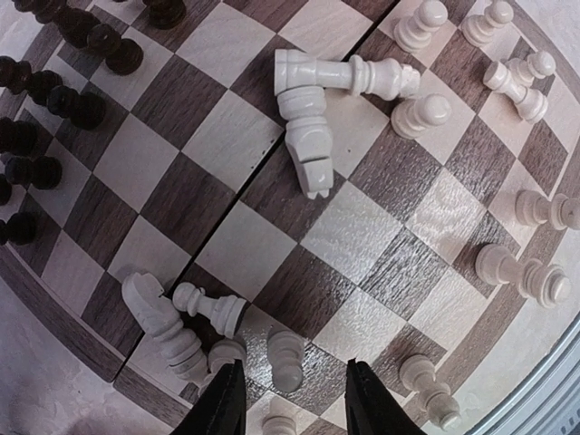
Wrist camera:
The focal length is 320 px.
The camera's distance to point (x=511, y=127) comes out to 12 centimeters.
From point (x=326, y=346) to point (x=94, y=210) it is 11 centimeters.
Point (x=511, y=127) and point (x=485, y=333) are 10 centimeters apart.
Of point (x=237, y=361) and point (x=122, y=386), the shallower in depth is point (x=237, y=361).
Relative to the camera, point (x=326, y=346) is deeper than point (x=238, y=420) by 5 centimeters.
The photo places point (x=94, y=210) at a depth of 12 centimeters.
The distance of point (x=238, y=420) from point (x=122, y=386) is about 8 centimeters.
